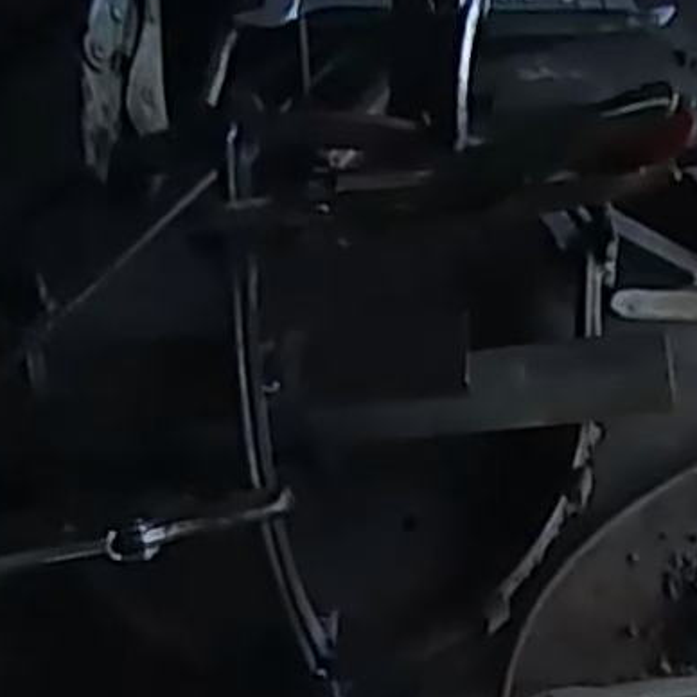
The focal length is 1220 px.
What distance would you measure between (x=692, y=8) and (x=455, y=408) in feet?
0.918

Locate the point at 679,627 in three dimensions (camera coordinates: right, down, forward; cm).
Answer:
(12.6, 10.6, 45.2)

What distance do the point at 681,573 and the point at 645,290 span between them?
0.123 m

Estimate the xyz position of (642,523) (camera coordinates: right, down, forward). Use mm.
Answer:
(116, 69, 473)

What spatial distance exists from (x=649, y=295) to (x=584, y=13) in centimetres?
15.1

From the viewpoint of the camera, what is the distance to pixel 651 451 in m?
0.486

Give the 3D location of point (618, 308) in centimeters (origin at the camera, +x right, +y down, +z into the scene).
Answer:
(11.4, -1.7, 50.9)

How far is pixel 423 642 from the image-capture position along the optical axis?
1.597 ft

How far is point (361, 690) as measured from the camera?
0.478 meters

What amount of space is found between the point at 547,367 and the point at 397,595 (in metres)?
0.112

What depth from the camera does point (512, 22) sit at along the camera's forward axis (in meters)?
0.582

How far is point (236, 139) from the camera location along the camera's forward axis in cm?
43.9

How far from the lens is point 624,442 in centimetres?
48.9

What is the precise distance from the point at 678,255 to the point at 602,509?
0.370 ft

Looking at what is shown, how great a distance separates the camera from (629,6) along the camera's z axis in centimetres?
59.5

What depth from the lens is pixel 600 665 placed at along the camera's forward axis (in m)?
0.446

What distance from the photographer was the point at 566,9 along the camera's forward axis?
1.961ft
